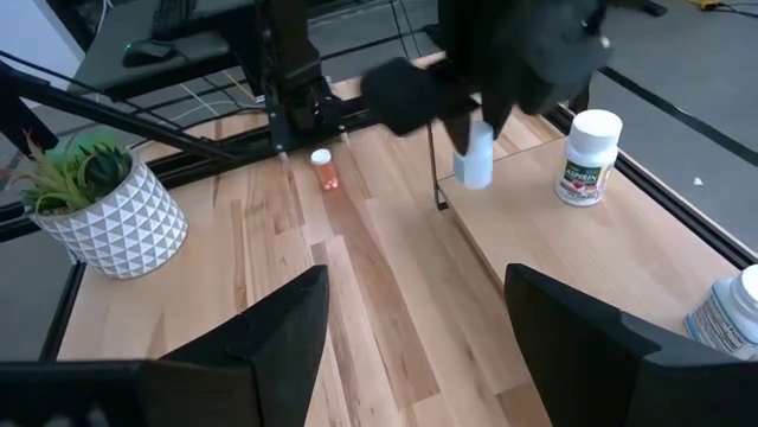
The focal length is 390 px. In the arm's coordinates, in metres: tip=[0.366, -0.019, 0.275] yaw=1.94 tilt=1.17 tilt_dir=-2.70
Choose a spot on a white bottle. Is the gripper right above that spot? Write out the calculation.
White bottle: at (588, 155)
Going straight down, the gripper lands: below the image
Error right in the image ≈ 0.159 m
Error up in the image ≈ 0.238 m
Image right, in the arm's axes = (cos(yaw), sin(yaw)) = (cos(1.94), sin(1.94)) = (-0.361, 0.933)
Image up, in the arm's axes = (-sin(yaw), cos(yaw)) = (-0.933, -0.361)
Move = error right × image right + error up × image up = 0.159 × (-0.361, 0.933) + 0.238 × (-0.933, -0.361) = (-0.279, 0.062) m
Goal = tip + move = (0.366, -0.019) + (-0.279, 0.062) = (0.087, 0.043) m
Distance to move = √((-0.279)² + 0.062²) = 0.286 m
Lined up (within 0.02 m)? 0.286 ≥ 0.02, so no
